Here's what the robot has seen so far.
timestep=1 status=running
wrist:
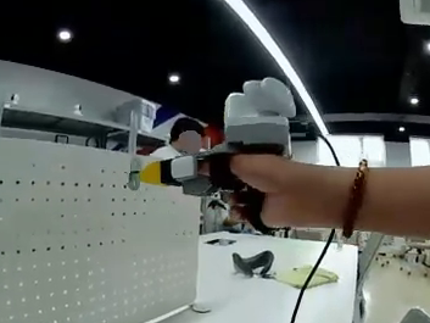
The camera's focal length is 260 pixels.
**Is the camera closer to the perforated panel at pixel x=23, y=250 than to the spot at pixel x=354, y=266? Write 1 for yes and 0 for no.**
1

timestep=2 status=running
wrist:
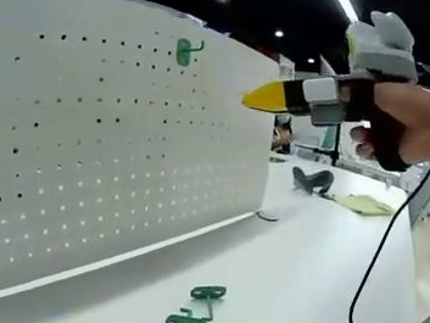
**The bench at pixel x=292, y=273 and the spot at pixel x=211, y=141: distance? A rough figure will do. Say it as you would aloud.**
twenty-six centimetres

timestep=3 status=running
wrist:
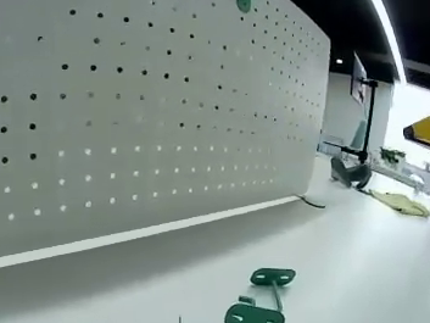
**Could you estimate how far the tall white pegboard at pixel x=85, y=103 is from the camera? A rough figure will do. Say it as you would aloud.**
twenty centimetres

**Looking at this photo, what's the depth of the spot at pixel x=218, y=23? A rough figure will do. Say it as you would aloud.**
twenty-eight centimetres

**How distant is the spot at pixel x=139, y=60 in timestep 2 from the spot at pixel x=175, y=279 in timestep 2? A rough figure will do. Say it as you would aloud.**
thirty centimetres

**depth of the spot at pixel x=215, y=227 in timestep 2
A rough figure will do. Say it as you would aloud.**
fifty-one centimetres

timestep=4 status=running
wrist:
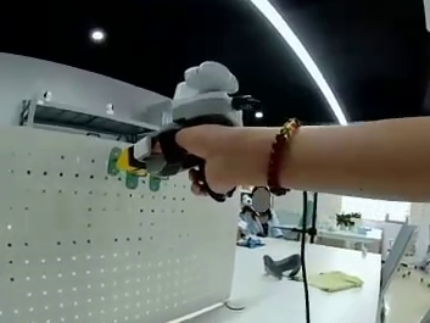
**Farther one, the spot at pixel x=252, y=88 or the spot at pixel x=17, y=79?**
the spot at pixel x=252, y=88

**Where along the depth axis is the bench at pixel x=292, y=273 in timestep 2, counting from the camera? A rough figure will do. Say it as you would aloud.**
thirty-seven centimetres

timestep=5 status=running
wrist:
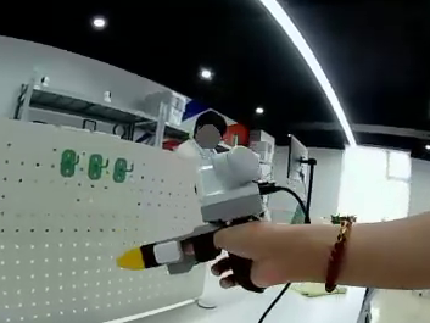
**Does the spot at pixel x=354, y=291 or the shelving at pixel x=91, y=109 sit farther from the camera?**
the shelving at pixel x=91, y=109

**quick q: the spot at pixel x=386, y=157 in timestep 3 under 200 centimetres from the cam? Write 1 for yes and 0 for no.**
0

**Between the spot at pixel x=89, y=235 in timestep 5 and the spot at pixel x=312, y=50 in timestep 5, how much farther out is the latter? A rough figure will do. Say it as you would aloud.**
one hundred ninety-eight centimetres

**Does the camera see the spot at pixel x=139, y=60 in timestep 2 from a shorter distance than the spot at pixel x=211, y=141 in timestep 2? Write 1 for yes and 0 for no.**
1

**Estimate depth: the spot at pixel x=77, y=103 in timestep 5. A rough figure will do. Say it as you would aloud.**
two hundred twenty-three centimetres

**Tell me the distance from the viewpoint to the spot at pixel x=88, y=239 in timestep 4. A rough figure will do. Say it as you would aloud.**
thirty-five centimetres

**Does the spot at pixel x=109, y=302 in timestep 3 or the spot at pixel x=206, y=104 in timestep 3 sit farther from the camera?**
the spot at pixel x=206, y=104 in timestep 3

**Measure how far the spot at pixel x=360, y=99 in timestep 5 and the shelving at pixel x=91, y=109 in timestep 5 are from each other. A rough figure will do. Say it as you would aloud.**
four hundred six centimetres

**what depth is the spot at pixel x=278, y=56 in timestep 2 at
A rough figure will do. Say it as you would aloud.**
five hundred three centimetres

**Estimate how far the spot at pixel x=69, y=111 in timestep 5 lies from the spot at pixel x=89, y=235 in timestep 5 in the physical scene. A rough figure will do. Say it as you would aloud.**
two hundred fifty-six centimetres

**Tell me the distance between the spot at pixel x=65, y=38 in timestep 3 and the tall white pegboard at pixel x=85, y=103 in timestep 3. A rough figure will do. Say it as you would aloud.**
six centimetres

